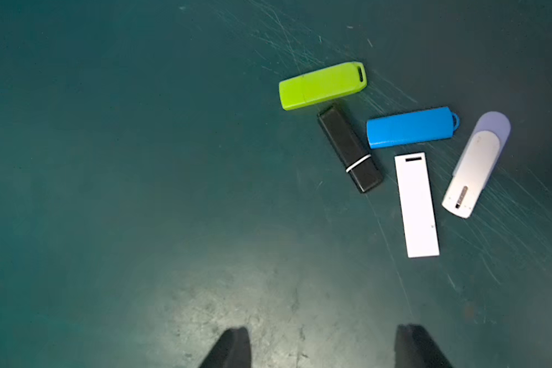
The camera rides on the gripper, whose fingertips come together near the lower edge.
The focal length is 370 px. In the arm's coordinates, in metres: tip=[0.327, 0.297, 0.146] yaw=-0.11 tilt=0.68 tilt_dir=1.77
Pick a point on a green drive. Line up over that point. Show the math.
Green drive: pixel (323, 85)
Spot straight below the gripper: (366, 279)
Gap right in the picture ~ -0.026 m
Gap up in the picture ~ 0.114 m
Picture right, in the arm's axes = (cos(yaw), sin(yaw)) = (cos(-0.11), sin(-0.11)) = (0.994, -0.110)
Picture up, in the arm's axes = (-sin(yaw), cos(yaw)) = (0.110, 0.994)
Move = gap right * picture right + gap up * picture up = -0.026 * (0.994, -0.110) + 0.114 * (0.110, 0.994) = (-0.013, 0.116) m
Goal = tip + move = (0.327, 0.297) + (-0.013, 0.116) = (0.314, 0.413) m
Length of the move = sqrt((-0.013)**2 + 0.116**2) = 0.117 m
Lined up to begin with (within 0.02 m)? 0.117 >= 0.02, so no
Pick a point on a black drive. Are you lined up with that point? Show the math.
Black drive: pixel (349, 147)
Spot straight below the gripper: (366, 279)
Gap right in the picture ~ -0.009 m
Gap up in the picture ~ 0.075 m
Picture right, in the arm's axes = (cos(yaw), sin(yaw)) = (cos(-0.11), sin(-0.11)) = (0.994, -0.110)
Picture up, in the arm's axes = (-sin(yaw), cos(yaw)) = (0.110, 0.994)
Move = gap right * picture right + gap up * picture up = -0.009 * (0.994, -0.110) + 0.075 * (0.110, 0.994) = (-0.001, 0.076) m
Goal = tip + move = (0.327, 0.297) + (-0.001, 0.076) = (0.326, 0.373) m
Length of the move = sqrt((-0.001)**2 + 0.076**2) = 0.076 m
Lined up (within 0.02 m)? 0.076 >= 0.02, so no
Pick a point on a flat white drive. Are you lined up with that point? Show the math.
Flat white drive: pixel (415, 204)
Spot straight below the gripper: (366, 279)
Gap right in the picture ~ 0.031 m
Gap up in the picture ~ 0.042 m
Picture right, in the arm's axes = (cos(yaw), sin(yaw)) = (cos(-0.11), sin(-0.11)) = (0.994, -0.110)
Picture up, in the arm's axes = (-sin(yaw), cos(yaw)) = (0.110, 0.994)
Move = gap right * picture right + gap up * picture up = 0.031 * (0.994, -0.110) + 0.042 * (0.110, 0.994) = (0.035, 0.038) m
Goal = tip + move = (0.327, 0.297) + (0.035, 0.038) = (0.362, 0.335) m
Length of the move = sqrt(0.035**2 + 0.038**2) = 0.052 m
Lined up (within 0.02 m)? 0.052 >= 0.02, so no
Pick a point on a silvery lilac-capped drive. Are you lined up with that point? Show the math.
Silvery lilac-capped drive: pixel (476, 165)
Spot straight below the gripper: (366, 279)
Gap right in the picture ~ 0.065 m
Gap up in the picture ~ 0.062 m
Picture right, in the arm's axes = (cos(yaw), sin(yaw)) = (cos(-0.11), sin(-0.11)) = (0.994, -0.110)
Picture up, in the arm's axes = (-sin(yaw), cos(yaw)) = (0.110, 0.994)
Move = gap right * picture right + gap up * picture up = 0.065 * (0.994, -0.110) + 0.062 * (0.110, 0.994) = (0.071, 0.054) m
Goal = tip + move = (0.327, 0.297) + (0.071, 0.054) = (0.398, 0.351) m
Length of the move = sqrt(0.071**2 + 0.054**2) = 0.089 m
Lined up (within 0.02 m)? 0.089 >= 0.02, so no
